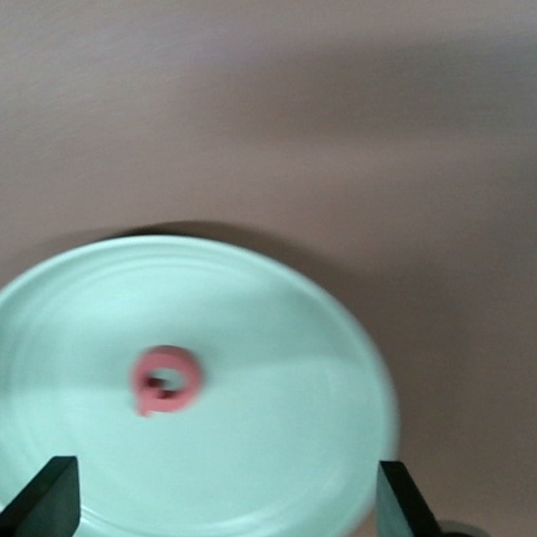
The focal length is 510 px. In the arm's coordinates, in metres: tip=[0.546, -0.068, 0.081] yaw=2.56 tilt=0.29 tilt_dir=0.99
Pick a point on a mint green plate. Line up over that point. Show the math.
Mint green plate: pixel (223, 492)
Going straight down, the gripper lands at: (238, 361)
Gap right in the image ≈ -0.011 m
Gap up in the image ≈ -0.081 m
Image right, in the arm's axes = (cos(yaw), sin(yaw)) = (cos(2.56), sin(2.56)) = (-0.836, 0.549)
Image up, in the arm's axes = (-sin(yaw), cos(yaw)) = (-0.549, -0.836)
Move = gap right × image right + gap up × image up = -0.011 × (-0.836, 0.549) + (-0.081) × (-0.549, -0.836) = (0.054, 0.062) m
Goal = tip + move = (0.546, -0.068) + (0.054, 0.062) = (0.600, -0.006) m
Length of the move = √(0.054² + 0.062²) = 0.082 m
Lined up before the move (within 0.02 m)? 0.082 ≥ 0.02, so no
